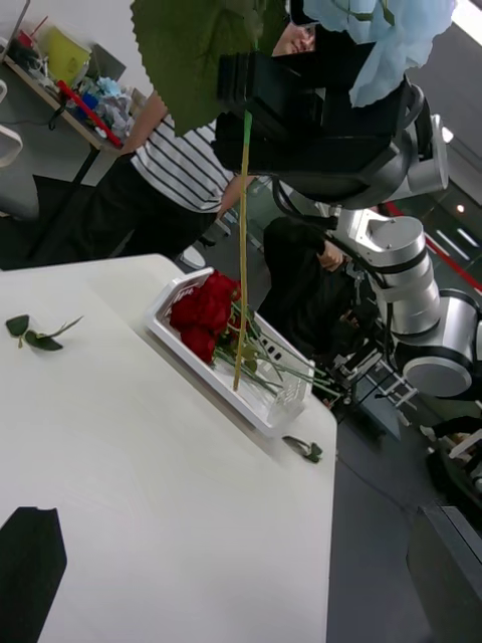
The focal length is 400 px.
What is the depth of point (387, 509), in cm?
268.0
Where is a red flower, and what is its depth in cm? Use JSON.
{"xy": [201, 343], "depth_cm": 80.4}
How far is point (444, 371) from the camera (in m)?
0.47
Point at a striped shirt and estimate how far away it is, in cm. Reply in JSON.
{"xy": [190, 171], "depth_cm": 129.6}
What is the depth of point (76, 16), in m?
2.14
